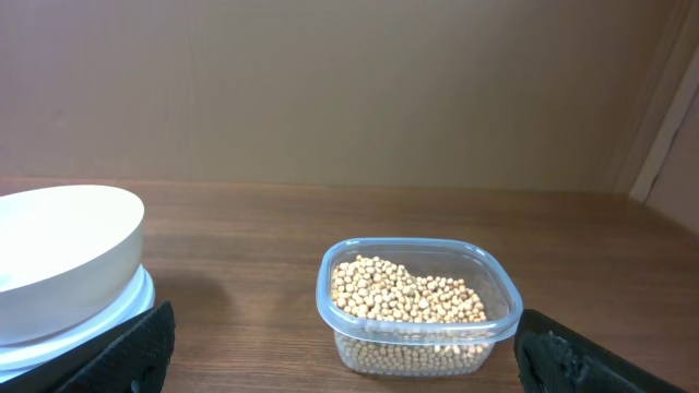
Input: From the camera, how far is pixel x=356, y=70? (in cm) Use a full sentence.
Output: Measured from the camera, pixel x=356, y=70 is 55.5 cm away.
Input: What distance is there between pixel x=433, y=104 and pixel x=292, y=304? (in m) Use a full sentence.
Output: The direct distance between pixel x=433, y=104 and pixel x=292, y=304 works out to 0.393 m.
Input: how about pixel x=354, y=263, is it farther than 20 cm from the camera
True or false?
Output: True.
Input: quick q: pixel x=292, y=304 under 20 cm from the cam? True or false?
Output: False.
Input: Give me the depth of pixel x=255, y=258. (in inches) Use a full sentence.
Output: Relative to the camera, pixel x=255, y=258 sits at a depth of 17.0 in.
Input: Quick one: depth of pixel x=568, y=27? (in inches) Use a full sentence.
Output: From the viewpoint of this photo, pixel x=568, y=27 is 20.9 in away.
